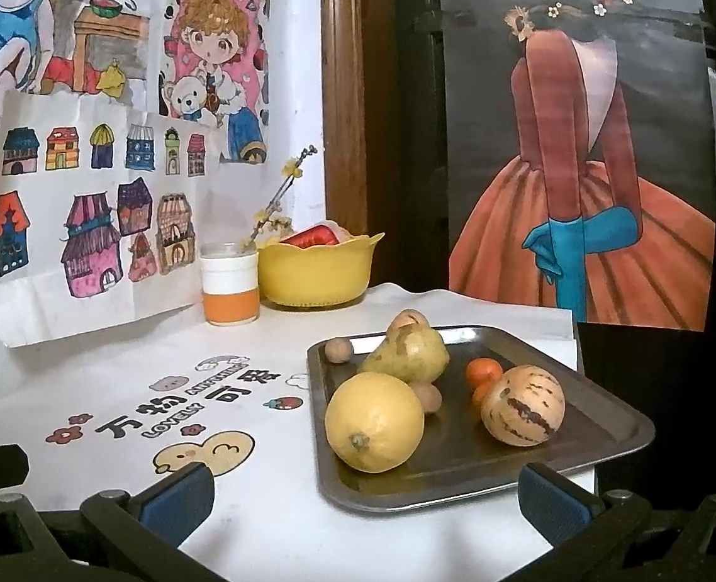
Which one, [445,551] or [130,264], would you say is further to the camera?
[130,264]

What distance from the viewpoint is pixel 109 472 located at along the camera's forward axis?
250 mm

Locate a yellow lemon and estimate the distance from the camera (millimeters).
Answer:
[375, 421], 233 millimeters

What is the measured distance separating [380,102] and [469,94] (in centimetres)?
20.7

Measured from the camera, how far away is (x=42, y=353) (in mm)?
403

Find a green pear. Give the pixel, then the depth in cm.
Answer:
(411, 354), 35.4 cm

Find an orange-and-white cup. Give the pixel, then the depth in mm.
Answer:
(230, 291), 611 mm

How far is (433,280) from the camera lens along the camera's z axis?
102.9cm

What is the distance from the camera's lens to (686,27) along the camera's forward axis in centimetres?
72.3

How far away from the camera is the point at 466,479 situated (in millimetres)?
236

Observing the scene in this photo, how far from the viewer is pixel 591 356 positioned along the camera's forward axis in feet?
3.052

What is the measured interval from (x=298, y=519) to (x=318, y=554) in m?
0.029

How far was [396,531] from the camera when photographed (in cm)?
20.1

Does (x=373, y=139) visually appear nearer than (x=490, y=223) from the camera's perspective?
Yes

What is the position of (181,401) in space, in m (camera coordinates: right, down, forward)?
(-0.148, 0.089, 0.365)

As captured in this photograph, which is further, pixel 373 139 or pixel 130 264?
pixel 373 139

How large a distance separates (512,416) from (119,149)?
19.36 inches

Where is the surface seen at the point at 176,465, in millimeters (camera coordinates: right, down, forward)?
(-114, 106, 263)

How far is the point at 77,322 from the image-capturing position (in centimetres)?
44.0

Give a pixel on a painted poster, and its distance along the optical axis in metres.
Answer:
[581, 172], 0.875 metres

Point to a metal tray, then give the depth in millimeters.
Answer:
[606, 442], 248 millimeters

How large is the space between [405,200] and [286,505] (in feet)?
2.817

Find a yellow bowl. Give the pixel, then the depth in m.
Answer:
(320, 272), 0.655 m
